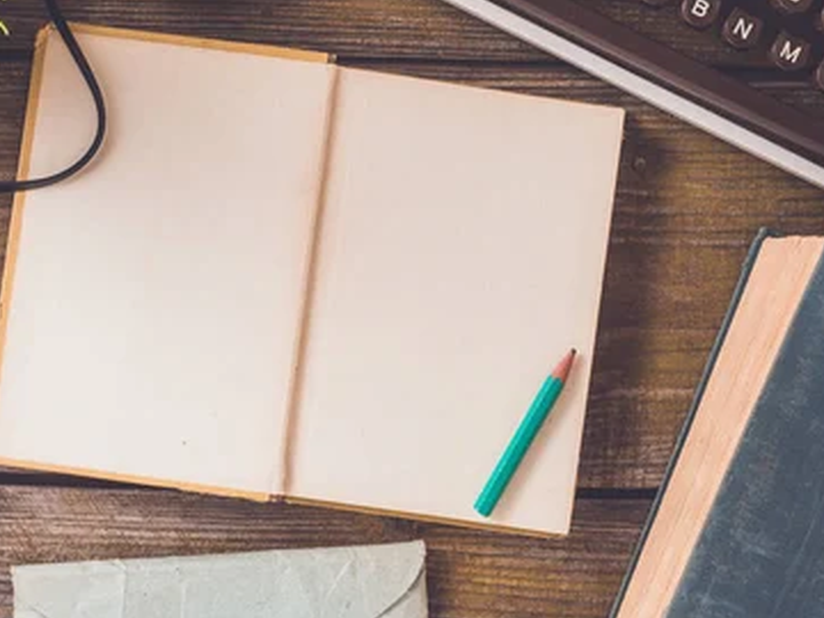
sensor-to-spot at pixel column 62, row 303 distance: 78.1 cm
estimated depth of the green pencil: 77.6 cm
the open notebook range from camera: 78.2 cm
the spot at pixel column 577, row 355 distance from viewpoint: 78.7 cm
